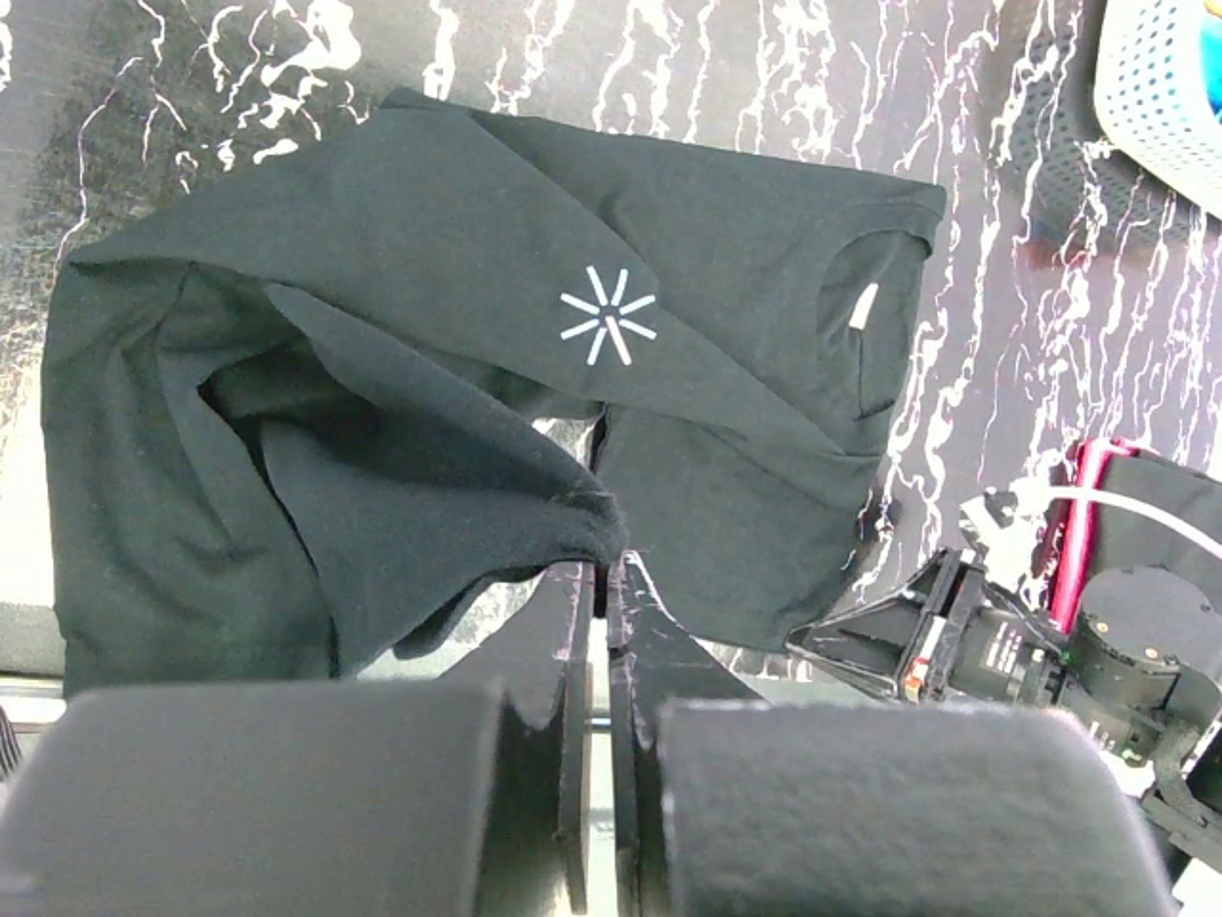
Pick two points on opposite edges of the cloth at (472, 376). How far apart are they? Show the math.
Physical size ≈ 51.4 cm
Endpoints: (45, 402), (906, 351)
Size in pixels = √((906 − 45)² + (402 − 351)²) = 863 px
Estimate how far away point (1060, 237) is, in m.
0.615
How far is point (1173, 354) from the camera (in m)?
0.702
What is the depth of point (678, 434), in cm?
46.4
